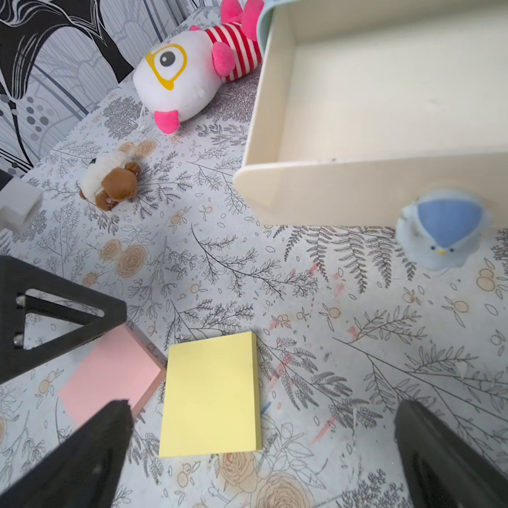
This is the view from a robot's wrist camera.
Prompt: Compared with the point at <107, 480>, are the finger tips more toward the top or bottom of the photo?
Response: top

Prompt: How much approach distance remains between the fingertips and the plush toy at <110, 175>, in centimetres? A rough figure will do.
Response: 30 cm

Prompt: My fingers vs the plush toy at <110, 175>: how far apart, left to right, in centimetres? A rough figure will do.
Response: left: 20 cm

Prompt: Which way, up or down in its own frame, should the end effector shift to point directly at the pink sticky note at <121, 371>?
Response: down

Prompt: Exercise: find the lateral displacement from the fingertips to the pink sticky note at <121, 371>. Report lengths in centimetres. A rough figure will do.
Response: left: 13 cm

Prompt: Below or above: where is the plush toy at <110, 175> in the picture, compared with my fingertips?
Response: above

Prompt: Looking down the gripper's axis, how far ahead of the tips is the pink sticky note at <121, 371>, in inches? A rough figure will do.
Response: 5 in

